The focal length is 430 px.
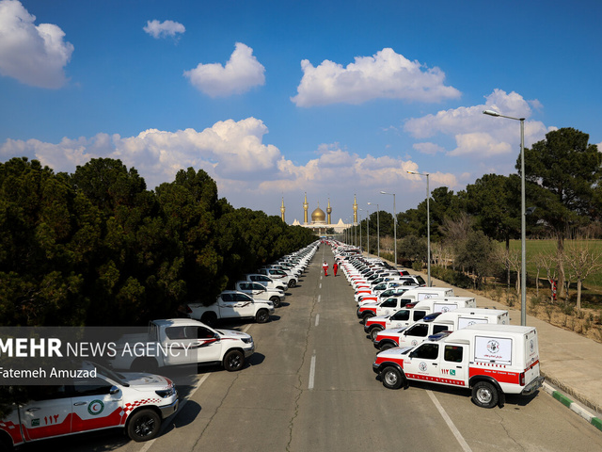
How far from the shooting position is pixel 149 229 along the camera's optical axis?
47.5 ft

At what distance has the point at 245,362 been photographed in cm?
1369

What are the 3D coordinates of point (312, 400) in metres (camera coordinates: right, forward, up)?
(0.28, 10.12, -4.13)

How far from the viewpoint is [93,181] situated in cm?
1557

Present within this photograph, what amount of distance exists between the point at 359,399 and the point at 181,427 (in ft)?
13.5

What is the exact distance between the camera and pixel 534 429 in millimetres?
8511

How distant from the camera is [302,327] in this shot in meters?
19.4

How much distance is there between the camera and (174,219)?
16229mm

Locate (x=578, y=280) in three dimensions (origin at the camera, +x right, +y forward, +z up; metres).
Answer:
(14.61, 22.55, -2.85)

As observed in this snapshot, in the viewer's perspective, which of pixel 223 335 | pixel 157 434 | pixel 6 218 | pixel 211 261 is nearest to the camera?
pixel 6 218

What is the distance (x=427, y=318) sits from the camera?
44.6 ft

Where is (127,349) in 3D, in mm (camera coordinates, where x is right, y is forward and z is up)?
(-4648, 11440, -3316)

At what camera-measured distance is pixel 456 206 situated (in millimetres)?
51802

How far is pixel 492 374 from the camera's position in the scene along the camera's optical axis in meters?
9.58

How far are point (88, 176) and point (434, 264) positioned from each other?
48889 millimetres

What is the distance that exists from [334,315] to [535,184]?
1813cm

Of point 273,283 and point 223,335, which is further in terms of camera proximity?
point 273,283

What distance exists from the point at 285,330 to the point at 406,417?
9976 millimetres

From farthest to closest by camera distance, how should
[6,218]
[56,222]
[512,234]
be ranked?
[512,234] > [56,222] > [6,218]

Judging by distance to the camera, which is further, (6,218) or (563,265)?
(563,265)

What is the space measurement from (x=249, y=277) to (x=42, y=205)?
19.8m

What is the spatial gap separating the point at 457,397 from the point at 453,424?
1.75 metres

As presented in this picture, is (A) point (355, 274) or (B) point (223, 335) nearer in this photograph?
(B) point (223, 335)
